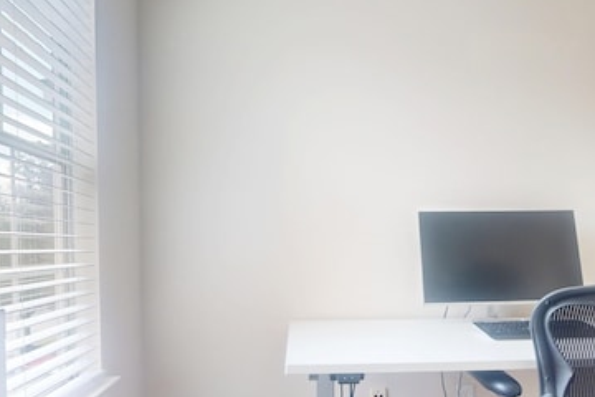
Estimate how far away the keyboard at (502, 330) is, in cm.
158.3
